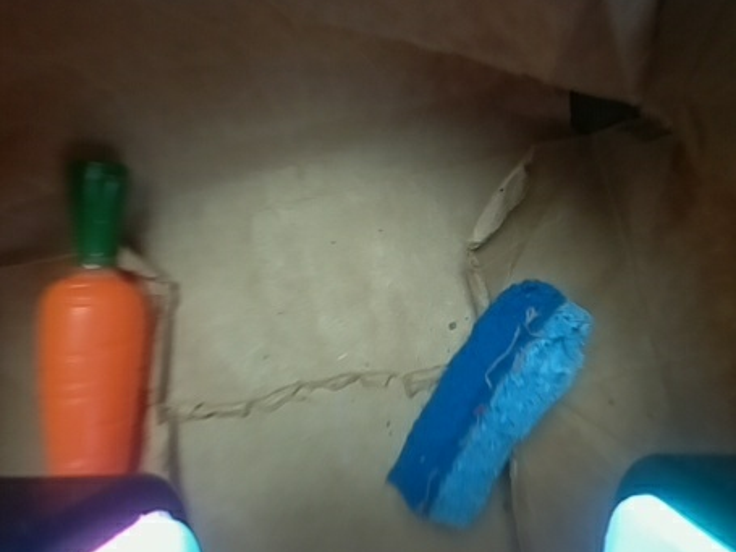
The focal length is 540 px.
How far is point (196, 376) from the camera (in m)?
0.17
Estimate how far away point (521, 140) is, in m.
0.17
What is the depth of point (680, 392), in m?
0.16
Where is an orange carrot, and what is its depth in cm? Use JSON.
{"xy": [94, 361], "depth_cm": 14.6}
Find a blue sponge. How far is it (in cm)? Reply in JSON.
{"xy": [490, 397], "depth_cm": 13.6}
